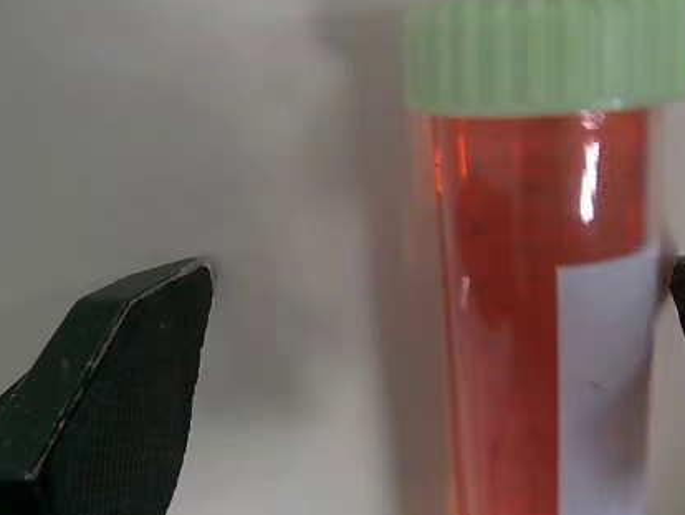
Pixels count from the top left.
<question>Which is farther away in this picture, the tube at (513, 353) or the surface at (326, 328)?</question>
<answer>The surface at (326, 328)</answer>
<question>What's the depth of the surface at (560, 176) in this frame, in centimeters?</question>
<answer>7.7 centimeters</answer>
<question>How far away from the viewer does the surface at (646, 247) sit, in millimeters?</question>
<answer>85 millimeters</answer>
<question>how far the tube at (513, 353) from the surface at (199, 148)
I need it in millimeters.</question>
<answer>58 millimeters</answer>
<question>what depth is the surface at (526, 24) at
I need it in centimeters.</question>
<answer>7.0 centimeters</answer>
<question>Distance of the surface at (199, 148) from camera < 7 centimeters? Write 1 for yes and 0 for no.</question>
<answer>0</answer>
